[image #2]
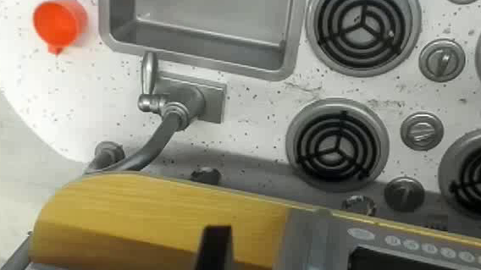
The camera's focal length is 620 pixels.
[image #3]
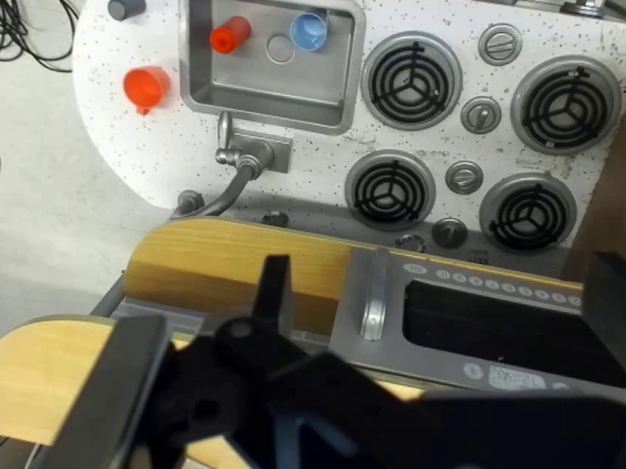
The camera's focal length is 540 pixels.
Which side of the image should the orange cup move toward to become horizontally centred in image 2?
Right.
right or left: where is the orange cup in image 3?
Left.
